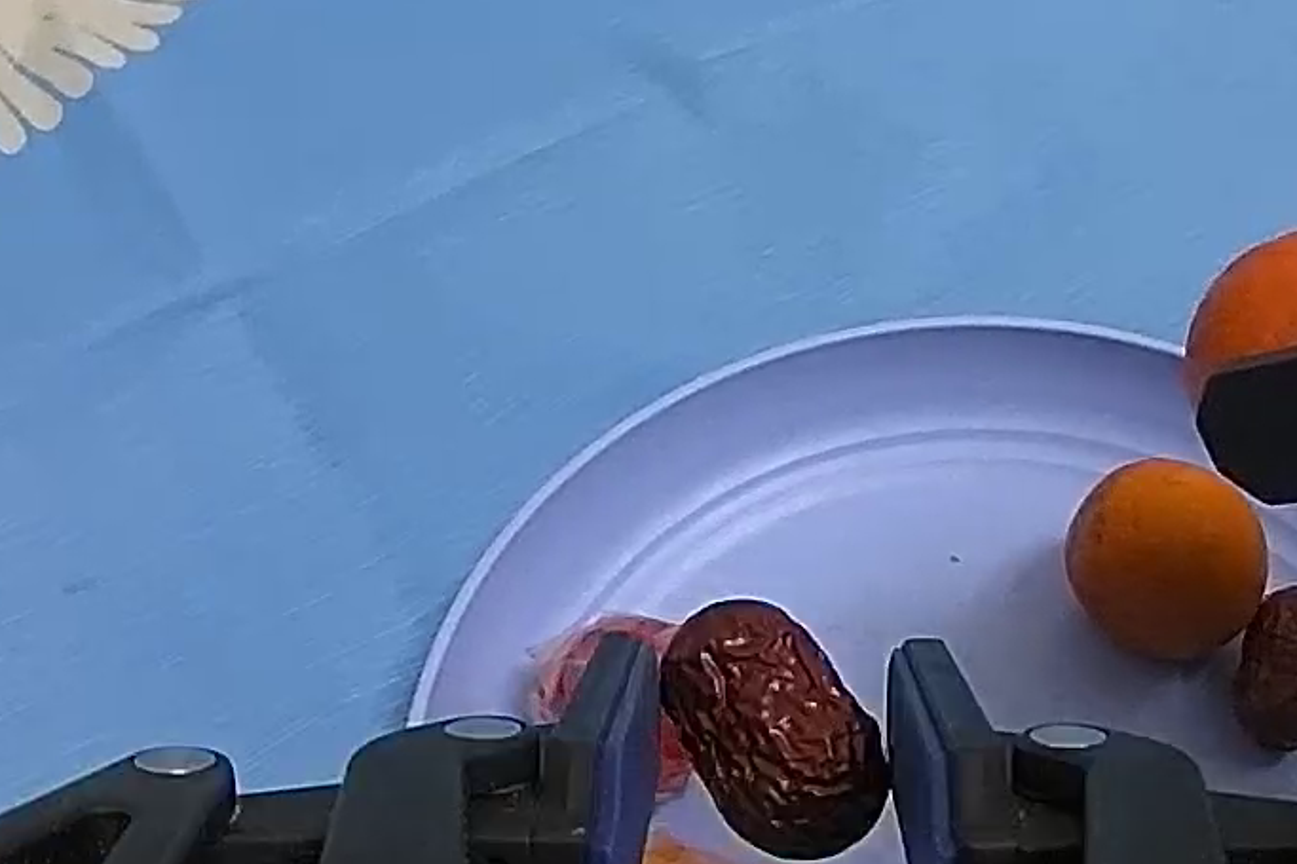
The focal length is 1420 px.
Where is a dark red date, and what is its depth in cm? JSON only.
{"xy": [771, 752], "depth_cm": 14.8}
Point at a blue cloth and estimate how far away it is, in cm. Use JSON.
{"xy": [635, 122], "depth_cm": 39.4}
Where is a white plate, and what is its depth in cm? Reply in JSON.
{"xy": [918, 424], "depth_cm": 29.4}
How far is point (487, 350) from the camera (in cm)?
33.4
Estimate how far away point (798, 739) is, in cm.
14.8
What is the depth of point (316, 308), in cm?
34.6
